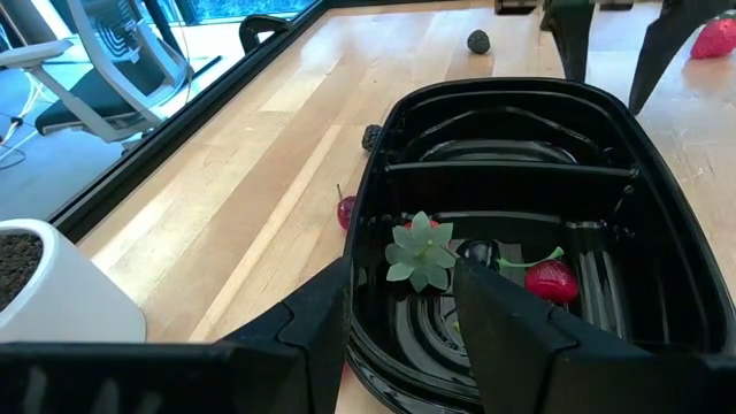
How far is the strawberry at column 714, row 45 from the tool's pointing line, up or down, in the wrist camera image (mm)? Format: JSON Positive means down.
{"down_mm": -82}

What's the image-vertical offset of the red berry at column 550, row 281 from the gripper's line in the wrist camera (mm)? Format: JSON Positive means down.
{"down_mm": 40}

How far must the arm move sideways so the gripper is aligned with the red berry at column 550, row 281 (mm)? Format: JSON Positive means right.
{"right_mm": 79}

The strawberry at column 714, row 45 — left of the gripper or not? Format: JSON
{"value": false}

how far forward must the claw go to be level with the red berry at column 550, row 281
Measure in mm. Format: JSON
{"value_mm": 65}

